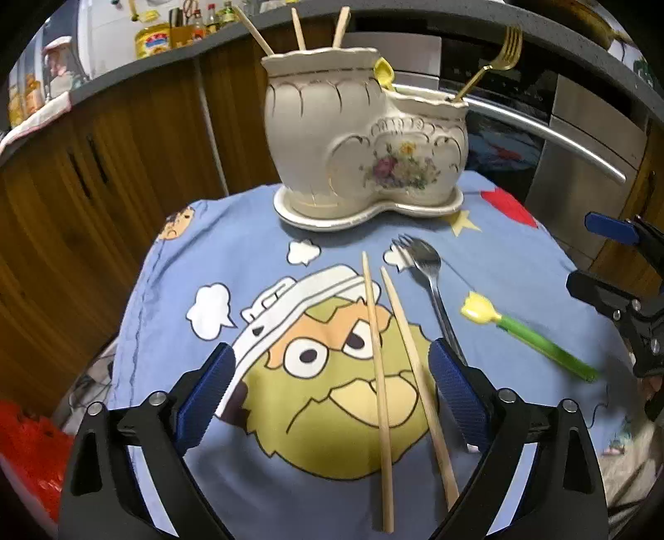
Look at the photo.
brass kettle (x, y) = not in the image
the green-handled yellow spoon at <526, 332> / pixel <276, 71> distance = 9.7 inches
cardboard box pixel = no cardboard box visible
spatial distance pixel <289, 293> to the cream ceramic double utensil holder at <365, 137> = 4.7 inches
